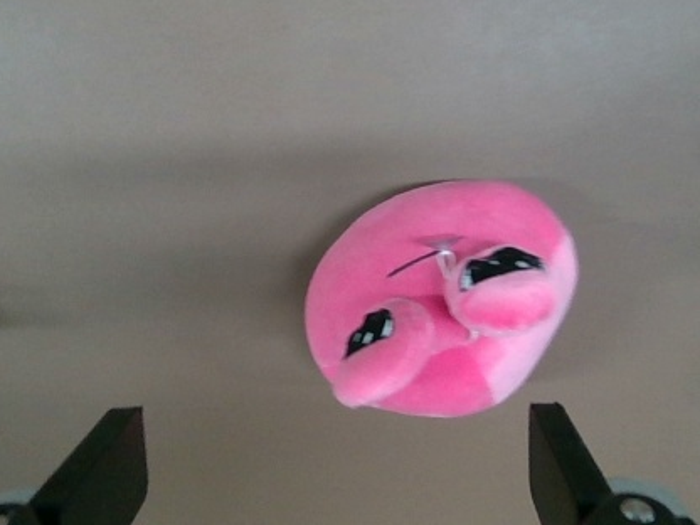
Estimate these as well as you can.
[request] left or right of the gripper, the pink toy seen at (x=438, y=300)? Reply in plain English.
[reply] I'd say right.
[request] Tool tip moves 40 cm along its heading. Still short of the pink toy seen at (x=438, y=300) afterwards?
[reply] no
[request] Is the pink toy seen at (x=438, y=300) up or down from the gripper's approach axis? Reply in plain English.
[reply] Move down.
